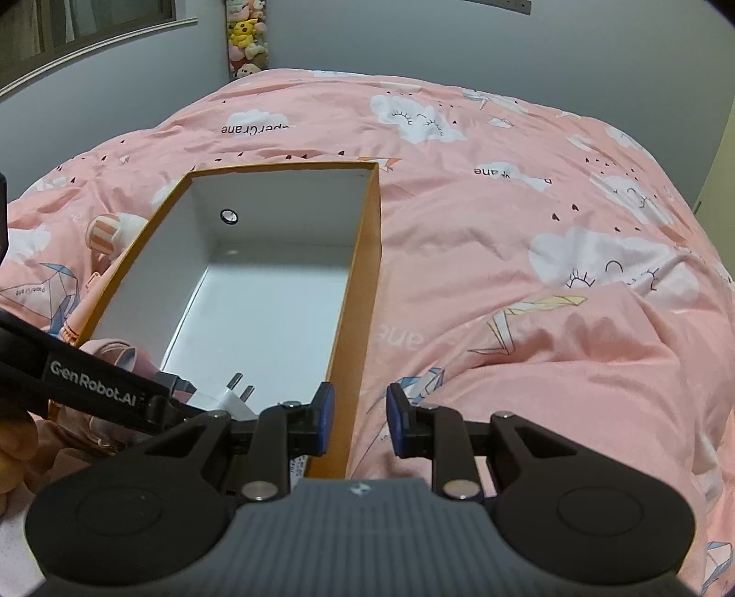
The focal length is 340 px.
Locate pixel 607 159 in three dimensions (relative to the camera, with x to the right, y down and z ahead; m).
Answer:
(0.720, -0.441, 0.755)

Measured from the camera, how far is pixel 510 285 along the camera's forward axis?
1.126 feet

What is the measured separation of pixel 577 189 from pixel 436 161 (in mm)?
310

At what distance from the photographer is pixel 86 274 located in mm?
377

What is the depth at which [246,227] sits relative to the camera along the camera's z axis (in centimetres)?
40.6

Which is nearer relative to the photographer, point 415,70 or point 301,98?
point 301,98

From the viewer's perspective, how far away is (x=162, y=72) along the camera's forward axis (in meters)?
1.378

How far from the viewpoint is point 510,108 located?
38.10 inches

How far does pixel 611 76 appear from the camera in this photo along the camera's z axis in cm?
129.3

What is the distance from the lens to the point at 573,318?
22.3 centimetres

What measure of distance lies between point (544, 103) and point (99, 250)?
2.261 m

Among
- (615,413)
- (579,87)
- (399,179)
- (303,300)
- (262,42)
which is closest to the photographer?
(615,413)

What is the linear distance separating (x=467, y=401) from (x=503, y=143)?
0.765 m

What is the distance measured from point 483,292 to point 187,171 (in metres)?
0.493

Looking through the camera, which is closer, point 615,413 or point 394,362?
point 615,413

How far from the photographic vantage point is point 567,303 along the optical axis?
236mm

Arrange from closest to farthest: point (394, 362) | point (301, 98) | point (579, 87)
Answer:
point (394, 362), point (301, 98), point (579, 87)

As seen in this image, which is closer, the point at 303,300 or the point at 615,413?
the point at 615,413

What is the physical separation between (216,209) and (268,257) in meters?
0.092

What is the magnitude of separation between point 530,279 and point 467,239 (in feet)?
0.283

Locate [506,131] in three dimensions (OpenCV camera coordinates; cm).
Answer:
(40.1, -49.5, 81.0)

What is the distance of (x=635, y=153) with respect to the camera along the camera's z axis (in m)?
0.803

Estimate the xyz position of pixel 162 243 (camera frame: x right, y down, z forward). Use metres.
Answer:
(-0.212, -0.069, 0.317)
